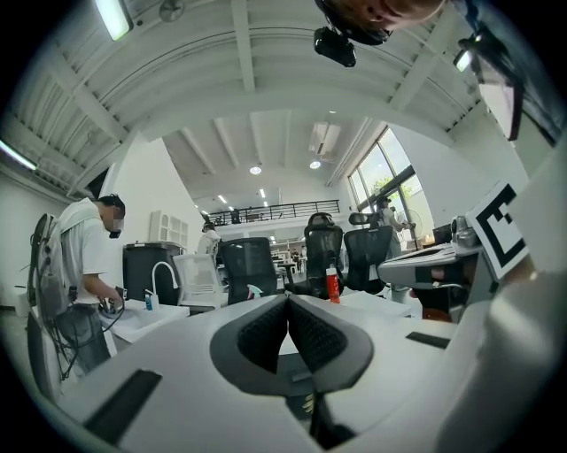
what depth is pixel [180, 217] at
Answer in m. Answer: ~2.770 meters.
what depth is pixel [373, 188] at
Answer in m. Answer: ~4.549 meters.
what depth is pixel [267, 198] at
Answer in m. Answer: ~6.594 meters.
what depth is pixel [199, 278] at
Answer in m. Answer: ~1.081 meters.
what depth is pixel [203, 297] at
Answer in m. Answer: ~1.045 meters.
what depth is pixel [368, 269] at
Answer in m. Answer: ~1.159 meters.
